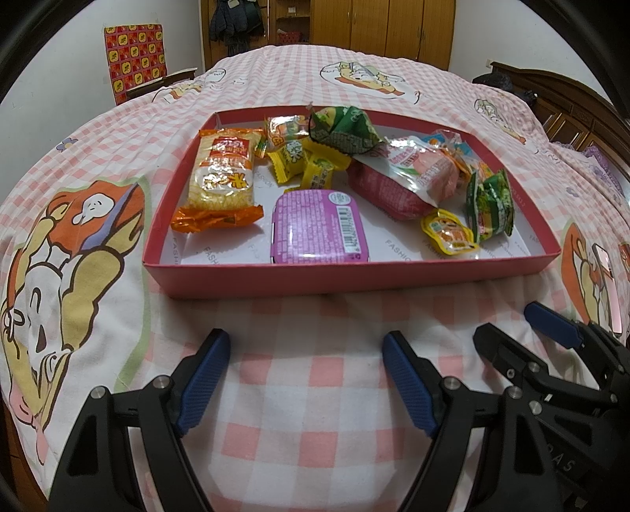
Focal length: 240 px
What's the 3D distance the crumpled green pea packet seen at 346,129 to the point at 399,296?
10.5 centimeters
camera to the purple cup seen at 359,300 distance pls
I can't see the purple cup here.
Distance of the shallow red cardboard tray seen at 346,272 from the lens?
9.8 centimeters
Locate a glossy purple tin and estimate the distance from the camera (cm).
319,227, 11.9 centimeters
